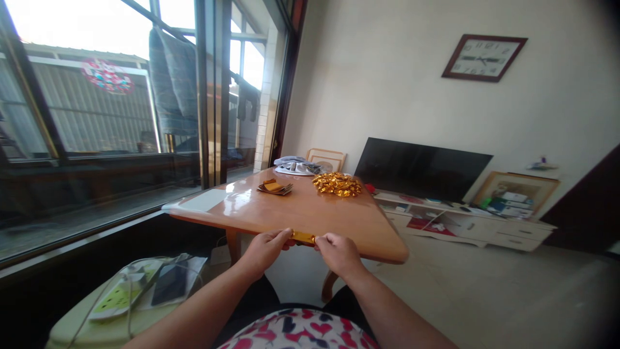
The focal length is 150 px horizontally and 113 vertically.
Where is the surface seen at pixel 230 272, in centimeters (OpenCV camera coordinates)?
(-13.0, 20.1, 25.0)

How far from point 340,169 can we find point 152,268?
1.824m

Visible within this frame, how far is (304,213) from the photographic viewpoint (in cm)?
59.9

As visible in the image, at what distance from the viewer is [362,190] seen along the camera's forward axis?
1.006 meters

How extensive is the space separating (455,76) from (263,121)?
1.954 metres

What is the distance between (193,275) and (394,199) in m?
1.812

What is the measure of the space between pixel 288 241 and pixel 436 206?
1.982 metres

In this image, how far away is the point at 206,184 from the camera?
1.086 m

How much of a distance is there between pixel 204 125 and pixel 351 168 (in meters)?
1.541

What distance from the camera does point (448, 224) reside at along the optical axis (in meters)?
1.858

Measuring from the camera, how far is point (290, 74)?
1494 mm

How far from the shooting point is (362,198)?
88.3 centimetres

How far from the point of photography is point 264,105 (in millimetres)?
1648

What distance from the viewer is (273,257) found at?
294mm

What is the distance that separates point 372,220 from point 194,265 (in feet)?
2.439

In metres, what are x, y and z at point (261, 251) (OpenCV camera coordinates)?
(-0.092, 0.177, 0.285)

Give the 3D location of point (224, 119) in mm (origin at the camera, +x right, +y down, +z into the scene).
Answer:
(-502, -456, 891)

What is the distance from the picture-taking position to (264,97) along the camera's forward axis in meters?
1.625
